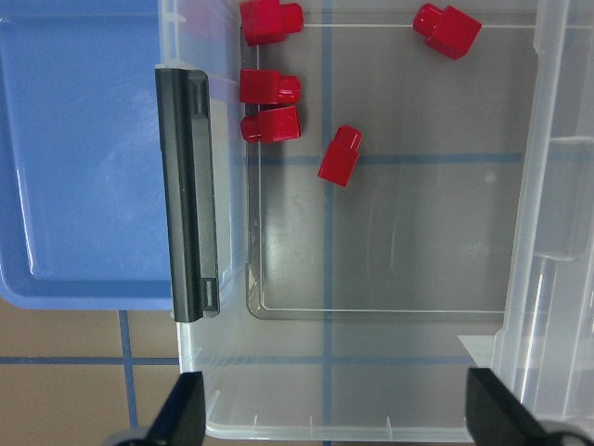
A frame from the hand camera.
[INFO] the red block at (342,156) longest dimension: 5.8 cm
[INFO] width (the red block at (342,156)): 3.3 cm
